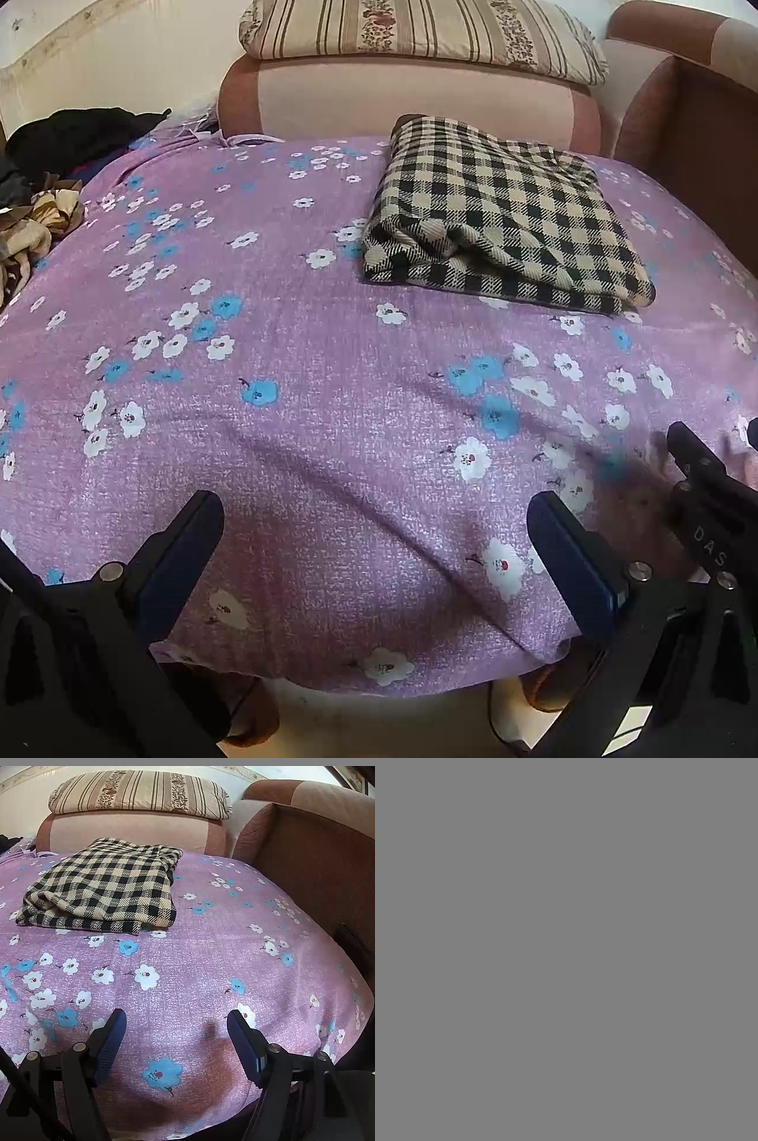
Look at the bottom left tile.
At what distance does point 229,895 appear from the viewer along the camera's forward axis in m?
0.354

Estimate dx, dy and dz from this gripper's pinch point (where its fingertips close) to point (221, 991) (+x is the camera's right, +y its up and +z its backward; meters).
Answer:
(0.039, 0.009, -0.036)

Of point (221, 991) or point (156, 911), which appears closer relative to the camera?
point (221, 991)

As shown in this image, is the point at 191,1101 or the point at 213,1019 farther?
the point at 213,1019

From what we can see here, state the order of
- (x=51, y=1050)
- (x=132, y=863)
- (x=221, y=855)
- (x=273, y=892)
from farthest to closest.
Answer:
(x=221, y=855) → (x=273, y=892) → (x=132, y=863) → (x=51, y=1050)

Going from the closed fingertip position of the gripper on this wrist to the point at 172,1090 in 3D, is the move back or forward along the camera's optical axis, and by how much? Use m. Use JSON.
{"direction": "back", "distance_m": 0.032}

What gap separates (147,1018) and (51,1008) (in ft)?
0.270

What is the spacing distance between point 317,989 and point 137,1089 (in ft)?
0.803

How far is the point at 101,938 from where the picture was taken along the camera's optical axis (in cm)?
18.3

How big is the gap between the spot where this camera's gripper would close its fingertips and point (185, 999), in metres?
0.024

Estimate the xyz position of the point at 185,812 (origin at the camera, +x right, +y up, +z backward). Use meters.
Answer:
(0.002, 0.559, -0.542)

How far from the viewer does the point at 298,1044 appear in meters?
0.127

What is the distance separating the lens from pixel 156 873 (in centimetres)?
23.2

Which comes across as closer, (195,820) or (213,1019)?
(213,1019)

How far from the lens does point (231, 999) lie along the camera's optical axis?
0.158 m

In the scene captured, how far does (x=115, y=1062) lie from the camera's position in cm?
9.9

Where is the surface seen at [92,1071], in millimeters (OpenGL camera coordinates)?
(-40, -50, -55)

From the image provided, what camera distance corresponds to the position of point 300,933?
304mm

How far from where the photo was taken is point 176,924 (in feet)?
0.775

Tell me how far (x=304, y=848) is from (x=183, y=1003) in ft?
2.307

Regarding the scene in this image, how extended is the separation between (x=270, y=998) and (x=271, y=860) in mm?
710

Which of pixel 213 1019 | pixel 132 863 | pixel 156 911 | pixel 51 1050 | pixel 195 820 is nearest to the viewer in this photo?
pixel 51 1050

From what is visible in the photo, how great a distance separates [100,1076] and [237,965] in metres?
0.170

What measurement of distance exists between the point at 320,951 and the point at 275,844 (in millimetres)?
588

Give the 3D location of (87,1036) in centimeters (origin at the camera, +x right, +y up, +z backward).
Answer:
(-7.3, -6.0, -10.5)

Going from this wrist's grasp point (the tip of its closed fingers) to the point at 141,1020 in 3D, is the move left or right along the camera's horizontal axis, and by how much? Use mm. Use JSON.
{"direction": "left", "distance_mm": 29}

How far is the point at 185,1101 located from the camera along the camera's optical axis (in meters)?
0.091
